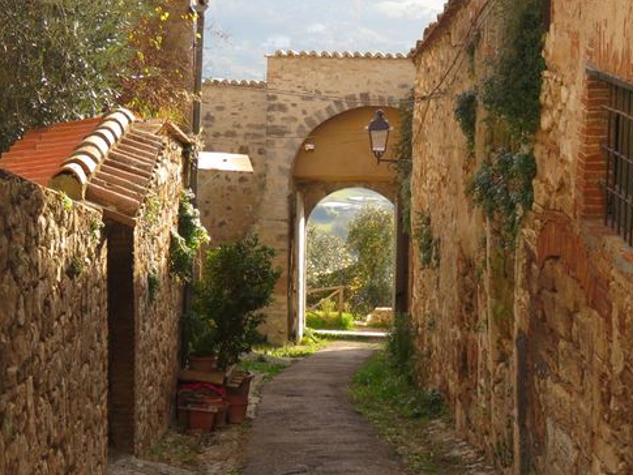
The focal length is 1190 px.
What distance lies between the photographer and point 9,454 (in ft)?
16.7

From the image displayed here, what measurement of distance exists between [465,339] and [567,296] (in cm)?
420

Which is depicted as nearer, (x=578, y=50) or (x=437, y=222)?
(x=578, y=50)

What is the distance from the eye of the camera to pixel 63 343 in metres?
6.61

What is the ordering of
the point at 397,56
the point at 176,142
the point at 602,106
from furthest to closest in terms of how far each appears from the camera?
1. the point at 397,56
2. the point at 176,142
3. the point at 602,106

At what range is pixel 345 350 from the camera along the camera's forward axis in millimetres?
26070

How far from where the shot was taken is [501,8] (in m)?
10.4

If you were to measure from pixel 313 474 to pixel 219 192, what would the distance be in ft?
52.9

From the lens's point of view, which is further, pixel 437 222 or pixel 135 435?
pixel 437 222

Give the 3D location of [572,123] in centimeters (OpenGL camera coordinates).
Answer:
(188, 84, -877)

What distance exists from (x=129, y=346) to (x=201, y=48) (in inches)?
278

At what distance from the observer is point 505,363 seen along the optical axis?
1080 centimetres

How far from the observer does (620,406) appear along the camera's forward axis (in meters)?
7.48

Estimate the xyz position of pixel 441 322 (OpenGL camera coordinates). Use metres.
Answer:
(1.54, -1.05, -14.67)

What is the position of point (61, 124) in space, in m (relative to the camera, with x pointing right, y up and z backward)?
(-2.25, 1.00, -10.51)

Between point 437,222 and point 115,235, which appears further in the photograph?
point 437,222

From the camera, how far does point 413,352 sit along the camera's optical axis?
682 inches

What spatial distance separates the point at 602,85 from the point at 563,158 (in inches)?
34.0

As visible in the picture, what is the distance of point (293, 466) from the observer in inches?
426

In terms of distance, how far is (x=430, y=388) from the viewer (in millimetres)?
15109

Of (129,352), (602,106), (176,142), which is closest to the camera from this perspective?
(602,106)

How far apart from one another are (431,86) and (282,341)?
1131 cm

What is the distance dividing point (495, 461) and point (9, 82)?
5.42m
